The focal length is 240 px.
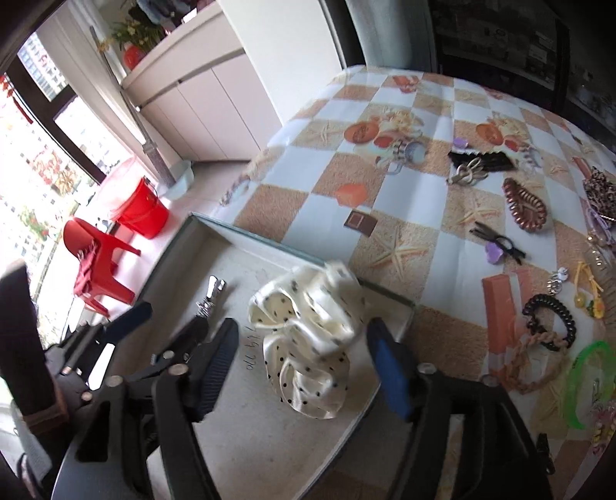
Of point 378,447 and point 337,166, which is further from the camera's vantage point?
point 337,166

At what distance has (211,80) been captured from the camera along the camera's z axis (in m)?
0.703

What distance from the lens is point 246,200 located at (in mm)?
249

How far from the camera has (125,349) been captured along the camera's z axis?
18.1 cm

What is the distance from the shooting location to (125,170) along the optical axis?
113.1cm

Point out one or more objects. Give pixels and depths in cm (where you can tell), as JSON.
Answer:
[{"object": "scrunchie", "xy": [308, 335], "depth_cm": 11.6}, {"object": "star clip", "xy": [212, 294], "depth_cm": 19.4}, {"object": "tray", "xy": [283, 250], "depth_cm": 16.7}, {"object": "checked cloth", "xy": [335, 173], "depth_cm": 22.9}, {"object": "translucent green plastic bangle", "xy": [585, 385]}, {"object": "black spiral hair tie", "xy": [551, 323]}]

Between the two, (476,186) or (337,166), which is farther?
(337,166)

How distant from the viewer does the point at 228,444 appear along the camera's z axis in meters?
0.138

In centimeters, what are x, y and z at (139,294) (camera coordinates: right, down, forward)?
(-15.8, 3.1, 19.0)

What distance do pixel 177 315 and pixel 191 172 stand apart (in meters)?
1.493

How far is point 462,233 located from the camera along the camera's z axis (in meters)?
0.164

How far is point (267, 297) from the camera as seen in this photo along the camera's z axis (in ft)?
0.439

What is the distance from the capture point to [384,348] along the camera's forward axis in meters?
0.088

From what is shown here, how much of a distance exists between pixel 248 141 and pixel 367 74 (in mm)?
825

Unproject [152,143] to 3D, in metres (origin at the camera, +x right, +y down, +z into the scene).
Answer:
(-0.932, -0.746, 1.124)

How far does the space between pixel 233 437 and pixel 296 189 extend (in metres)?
0.234

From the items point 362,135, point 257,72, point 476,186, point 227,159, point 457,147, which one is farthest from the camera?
point 227,159
